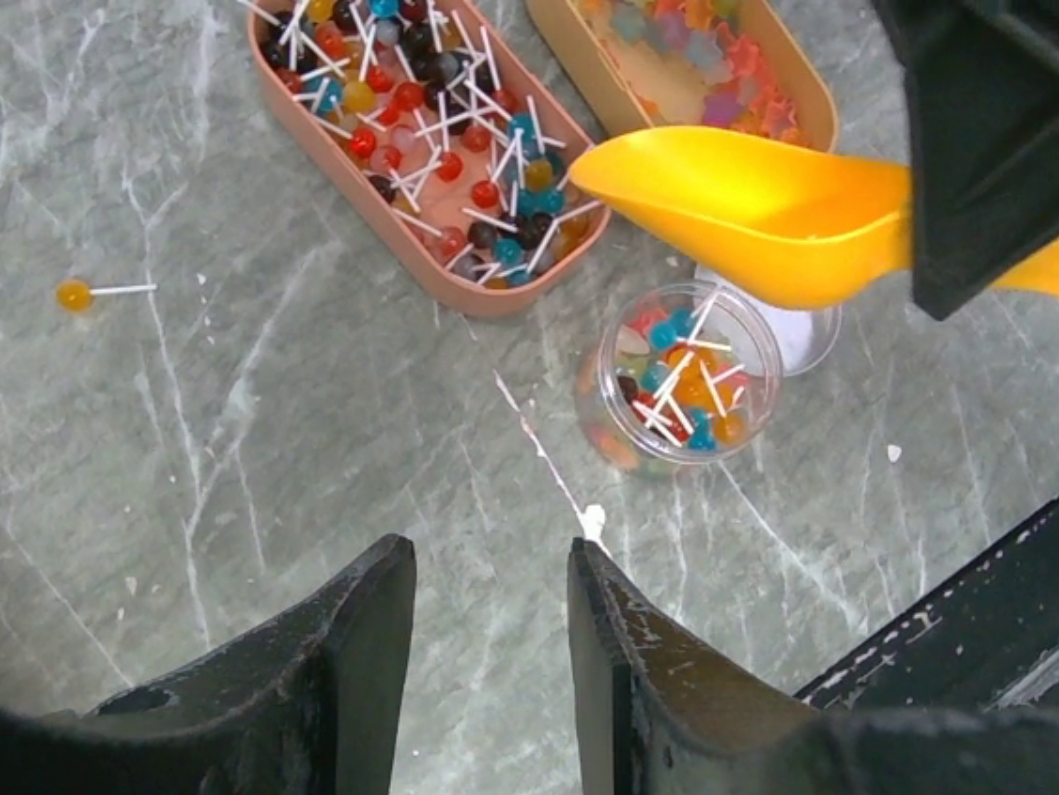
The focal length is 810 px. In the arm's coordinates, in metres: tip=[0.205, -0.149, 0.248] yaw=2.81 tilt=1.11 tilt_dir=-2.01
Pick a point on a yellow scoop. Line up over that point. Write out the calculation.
Yellow scoop: pixel (785, 215)
Going straight down, the gripper lands at: (399, 598)
Gap right in the image ≈ 0.121 m
Gap up in the image ≈ 0.131 m
Image right, in the arm's axes = (cos(yaw), sin(yaw)) = (cos(2.81), sin(2.81)) = (-0.946, 0.326)
Image up, in the arm's axes = (-sin(yaw), cos(yaw)) = (-0.326, -0.946)
Move = gap right × image right + gap up × image up = 0.121 × (-0.946, 0.326) + 0.131 × (-0.326, -0.946) = (-0.157, -0.084) m
Goal = tip + move = (0.205, -0.149) + (-0.157, -0.084) = (0.048, -0.233) m
Distance to move = √((-0.157)² + (-0.084)²) = 0.178 m
Lined up before the move (within 0.02 m)? 0.178 ≥ 0.02, so no
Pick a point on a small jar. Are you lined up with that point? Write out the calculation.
Small jar: pixel (680, 371)
Going straight down, the gripper lands at: (399, 598)
Gap right in the image ≈ 0.119 m
Gap up in the image ≈ 0.101 m
Image right, in the arm's axes = (cos(yaw), sin(yaw)) = (cos(2.81), sin(2.81)) = (-0.946, 0.326)
Image up, in the arm's axes = (-sin(yaw), cos(yaw)) = (-0.326, -0.946)
Move = gap right × image right + gap up × image up = 0.119 × (-0.946, 0.326) + 0.101 × (-0.326, -0.946) = (-0.145, -0.057) m
Goal = tip + move = (0.205, -0.149) + (-0.145, -0.057) = (0.060, -0.206) m
Distance to move = √((-0.145)² + (-0.057)²) = 0.156 m
Lined up (within 0.02 m)? 0.156 ≥ 0.02, so no
